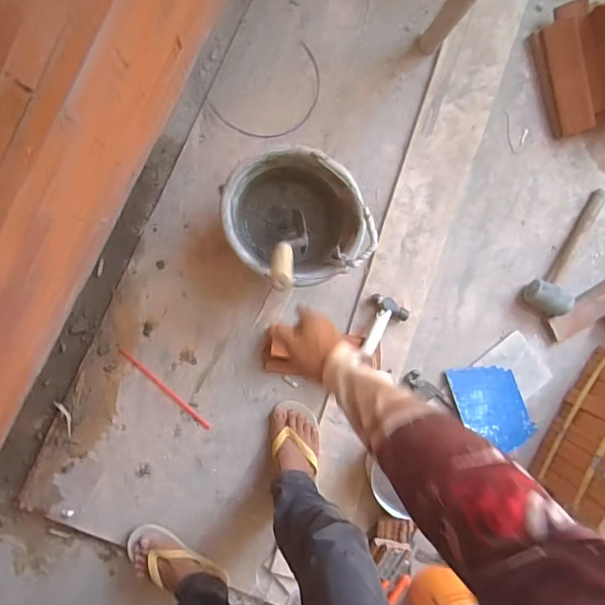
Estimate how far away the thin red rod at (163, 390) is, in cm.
100.2
